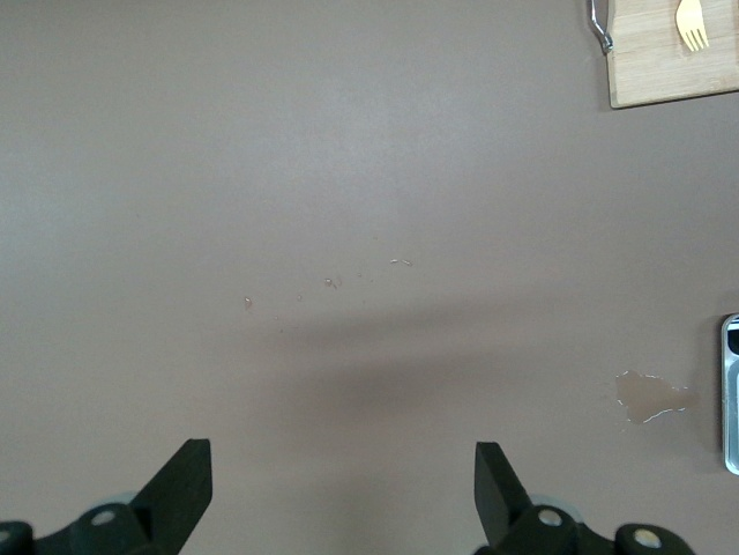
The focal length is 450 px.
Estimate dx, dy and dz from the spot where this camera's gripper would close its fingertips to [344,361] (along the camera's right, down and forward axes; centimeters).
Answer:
(-2.5, 3.6, 39.5)

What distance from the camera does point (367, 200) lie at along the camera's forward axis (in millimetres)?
529

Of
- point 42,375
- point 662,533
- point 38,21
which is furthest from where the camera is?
point 42,375

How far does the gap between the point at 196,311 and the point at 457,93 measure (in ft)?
1.33

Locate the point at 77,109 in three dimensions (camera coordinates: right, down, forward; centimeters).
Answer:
(-34.9, -20.5, 52.4)

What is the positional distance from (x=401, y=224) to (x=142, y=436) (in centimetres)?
43.4

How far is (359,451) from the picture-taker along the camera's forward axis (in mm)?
576

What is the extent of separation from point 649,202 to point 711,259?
10.3 centimetres

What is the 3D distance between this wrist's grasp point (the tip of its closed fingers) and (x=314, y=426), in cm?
43.1

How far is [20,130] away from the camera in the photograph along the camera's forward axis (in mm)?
530

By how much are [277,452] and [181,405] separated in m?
0.14

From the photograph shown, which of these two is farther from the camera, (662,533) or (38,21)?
(38,21)

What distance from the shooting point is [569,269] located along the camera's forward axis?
53.3cm

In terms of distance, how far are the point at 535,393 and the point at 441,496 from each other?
182 mm

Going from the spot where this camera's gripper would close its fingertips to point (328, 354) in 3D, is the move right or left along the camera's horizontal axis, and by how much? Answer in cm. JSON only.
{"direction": "left", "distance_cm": 4.5}

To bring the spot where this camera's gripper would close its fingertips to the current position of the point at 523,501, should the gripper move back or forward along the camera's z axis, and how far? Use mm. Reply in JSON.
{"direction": "back", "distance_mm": 49}

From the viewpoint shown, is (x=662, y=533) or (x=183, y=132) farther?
(x=183, y=132)

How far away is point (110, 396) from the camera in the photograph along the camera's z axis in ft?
1.89

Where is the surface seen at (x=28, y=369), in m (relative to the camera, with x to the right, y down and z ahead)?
(-0.447, 0.113, 0.575)

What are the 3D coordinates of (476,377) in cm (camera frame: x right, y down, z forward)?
(12.8, 11.8, 55.6)

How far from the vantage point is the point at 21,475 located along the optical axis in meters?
0.60

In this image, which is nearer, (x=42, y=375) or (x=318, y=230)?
(x=318, y=230)

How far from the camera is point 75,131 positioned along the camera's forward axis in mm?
528

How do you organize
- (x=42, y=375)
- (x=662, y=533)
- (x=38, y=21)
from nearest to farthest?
(x=662, y=533) → (x=38, y=21) → (x=42, y=375)

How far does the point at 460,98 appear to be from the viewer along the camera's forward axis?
0.51 metres

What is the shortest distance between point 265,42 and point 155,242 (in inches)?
10.58

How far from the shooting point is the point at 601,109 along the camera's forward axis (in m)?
0.51
